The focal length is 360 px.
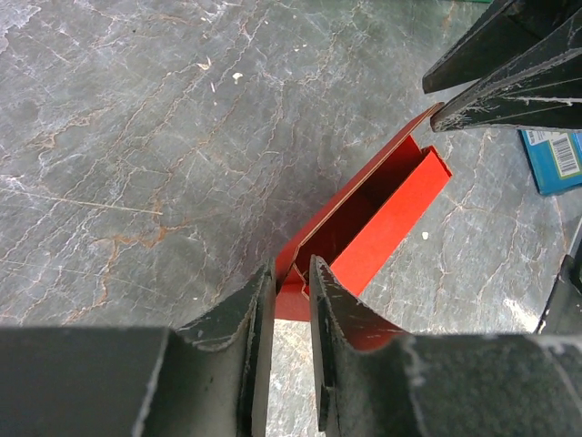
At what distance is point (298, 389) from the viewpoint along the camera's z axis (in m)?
0.232

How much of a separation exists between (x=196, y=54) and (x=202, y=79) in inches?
0.84

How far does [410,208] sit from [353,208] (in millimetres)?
59

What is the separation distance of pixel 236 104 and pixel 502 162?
29.0cm

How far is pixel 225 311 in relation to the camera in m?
0.090

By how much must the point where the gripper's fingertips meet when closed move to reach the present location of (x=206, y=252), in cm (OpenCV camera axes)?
(-5.5, 0.2, 8.0)

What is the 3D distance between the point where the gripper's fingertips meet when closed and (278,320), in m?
0.102

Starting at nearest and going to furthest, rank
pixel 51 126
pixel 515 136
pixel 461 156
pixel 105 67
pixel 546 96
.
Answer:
pixel 546 96 < pixel 51 126 < pixel 105 67 < pixel 461 156 < pixel 515 136

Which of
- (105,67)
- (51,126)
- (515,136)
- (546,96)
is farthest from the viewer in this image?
(515,136)

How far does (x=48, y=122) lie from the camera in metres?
0.210

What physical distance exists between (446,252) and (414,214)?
13.2 centimetres

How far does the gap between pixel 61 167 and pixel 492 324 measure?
354mm

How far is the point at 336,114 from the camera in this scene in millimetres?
302

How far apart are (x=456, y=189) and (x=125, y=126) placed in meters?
0.287

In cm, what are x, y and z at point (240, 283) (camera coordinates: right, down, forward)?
(-3.7, 4.2, 23.4)

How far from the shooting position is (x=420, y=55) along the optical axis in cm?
36.8

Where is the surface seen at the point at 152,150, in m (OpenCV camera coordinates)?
(-0.094, -0.045, 0.231)

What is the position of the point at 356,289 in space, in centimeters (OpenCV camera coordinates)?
(3.0, 3.5, 17.7)

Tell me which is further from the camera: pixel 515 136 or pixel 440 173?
pixel 515 136

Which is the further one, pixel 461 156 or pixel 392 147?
pixel 461 156

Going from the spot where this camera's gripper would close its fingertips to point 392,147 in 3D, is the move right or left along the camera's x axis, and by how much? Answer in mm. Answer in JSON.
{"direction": "right", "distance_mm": 59}

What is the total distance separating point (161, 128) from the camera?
0.779 ft

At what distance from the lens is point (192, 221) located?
9.07 inches

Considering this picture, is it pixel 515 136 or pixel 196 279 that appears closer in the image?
pixel 196 279

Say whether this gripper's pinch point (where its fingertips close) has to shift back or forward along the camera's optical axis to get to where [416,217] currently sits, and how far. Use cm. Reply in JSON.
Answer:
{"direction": "forward", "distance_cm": 5.7}

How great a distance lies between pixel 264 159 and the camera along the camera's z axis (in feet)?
0.863

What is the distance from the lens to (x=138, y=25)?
0.815ft
